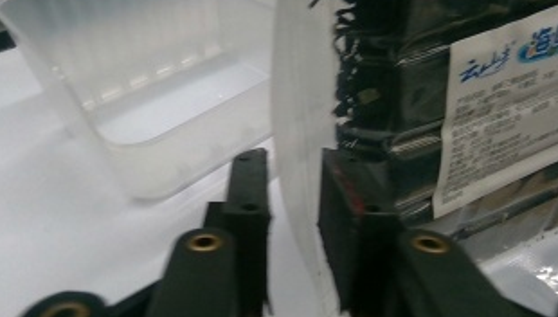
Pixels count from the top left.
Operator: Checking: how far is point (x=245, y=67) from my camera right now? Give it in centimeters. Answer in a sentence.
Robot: From where the picture was taken, point (x=245, y=67) is about 34.0 cm away.
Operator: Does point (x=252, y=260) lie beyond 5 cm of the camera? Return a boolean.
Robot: True
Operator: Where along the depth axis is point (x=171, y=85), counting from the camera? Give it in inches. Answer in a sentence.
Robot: The distance from the camera to point (x=171, y=85) is 12.6 in.
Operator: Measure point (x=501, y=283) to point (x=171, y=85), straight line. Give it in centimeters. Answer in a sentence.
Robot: The distance from point (x=501, y=283) to point (x=171, y=85) is 26.2 cm.
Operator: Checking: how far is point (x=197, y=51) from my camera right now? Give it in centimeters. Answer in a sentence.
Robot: Measured from the camera, point (x=197, y=51) is 34.2 cm away.
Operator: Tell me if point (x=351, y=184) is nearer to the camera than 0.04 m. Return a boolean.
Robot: False
